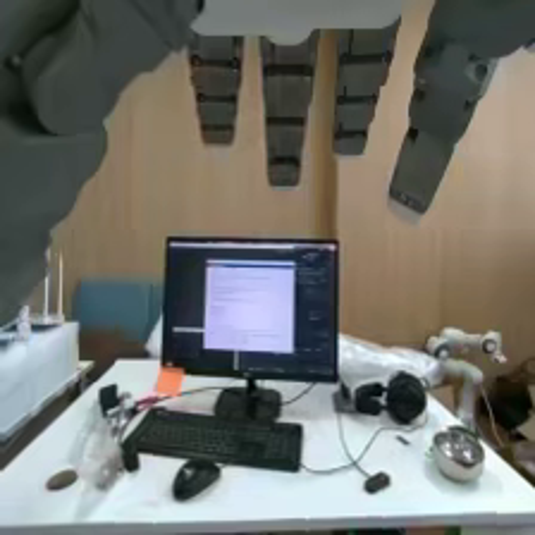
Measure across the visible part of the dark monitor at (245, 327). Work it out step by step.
Actual size ≈ 53.3 cm
Edge pixels: (165, 327), (337, 327)
Size in the image = 337 - 165 = 172 px
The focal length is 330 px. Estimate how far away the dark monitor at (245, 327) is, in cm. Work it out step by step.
Distance = focal length · actual size / size in the image = 330 · 53.3 / 172 = 102.3 cm
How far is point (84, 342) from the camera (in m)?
2.374
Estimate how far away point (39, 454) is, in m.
0.786
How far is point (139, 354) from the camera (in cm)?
224.8
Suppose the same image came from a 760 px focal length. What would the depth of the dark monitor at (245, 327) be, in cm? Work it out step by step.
Distance = focal length · actual size / size in the image = 760 · 53.3 / 172 = 235.5 cm
